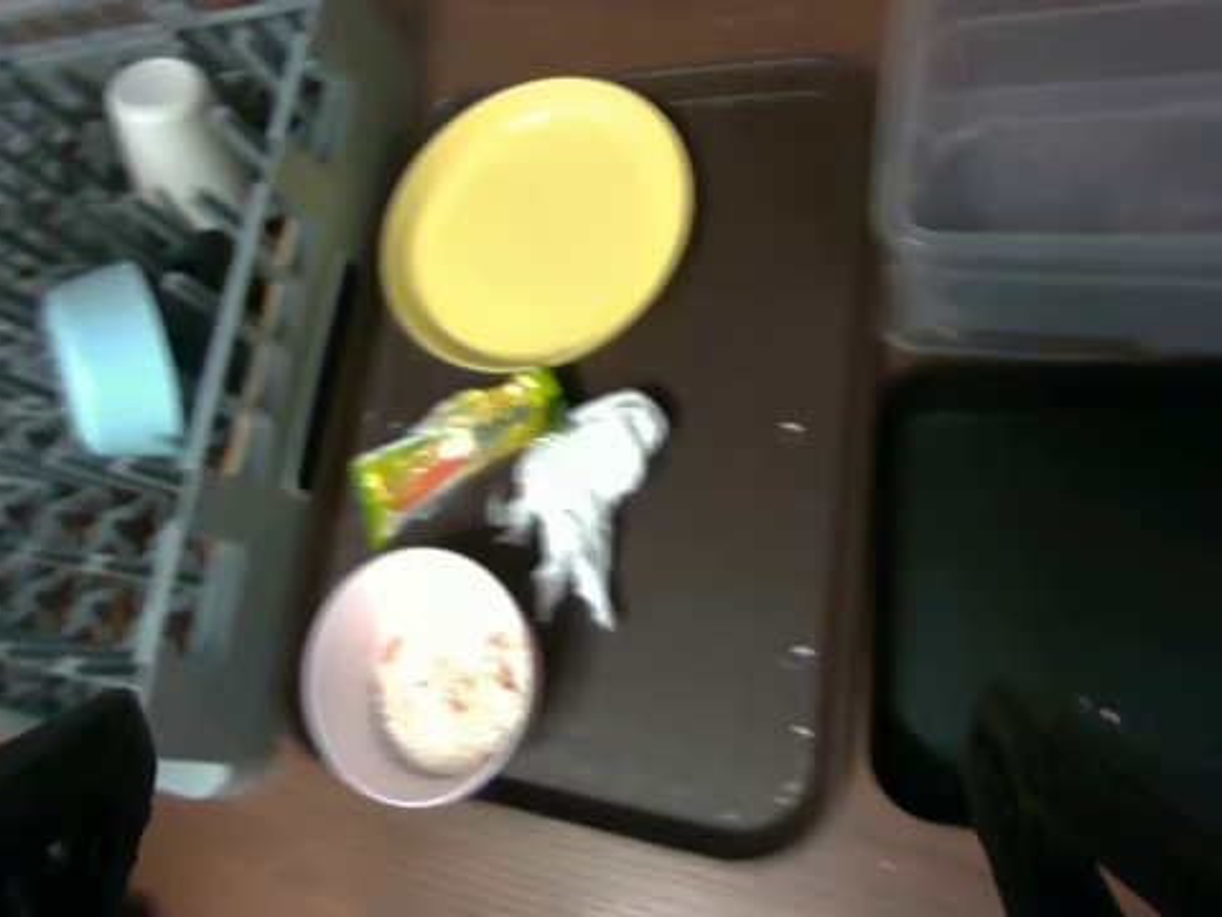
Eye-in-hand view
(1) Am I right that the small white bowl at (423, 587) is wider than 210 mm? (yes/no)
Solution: No
